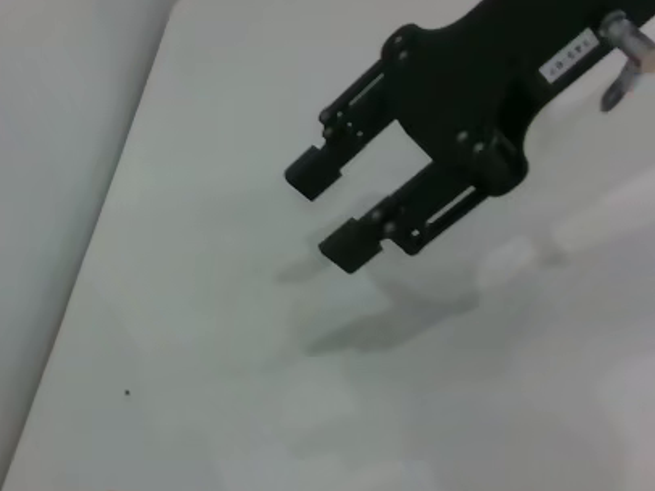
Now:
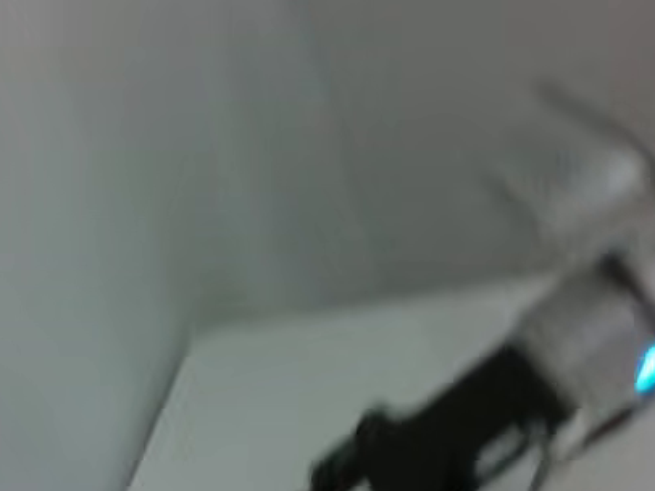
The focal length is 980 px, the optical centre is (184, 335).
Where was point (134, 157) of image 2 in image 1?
out of view
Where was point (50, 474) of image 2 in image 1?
[21, 155]
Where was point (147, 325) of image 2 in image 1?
out of view
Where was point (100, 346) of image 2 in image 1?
[65, 4]
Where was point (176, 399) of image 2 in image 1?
[159, 69]
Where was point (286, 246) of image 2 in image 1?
out of view
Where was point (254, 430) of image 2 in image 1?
[250, 94]
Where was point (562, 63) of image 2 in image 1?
out of view
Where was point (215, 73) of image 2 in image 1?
out of view
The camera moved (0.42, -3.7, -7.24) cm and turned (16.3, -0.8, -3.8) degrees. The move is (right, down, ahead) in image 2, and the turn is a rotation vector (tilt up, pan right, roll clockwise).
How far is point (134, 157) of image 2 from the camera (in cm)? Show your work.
Same point in image 1: out of view, so can't triangulate
Estimated depth: about 76.3 cm
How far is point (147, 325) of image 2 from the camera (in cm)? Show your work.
Same point in image 1: out of view, so can't triangulate
Estimated depth: about 76.8 cm
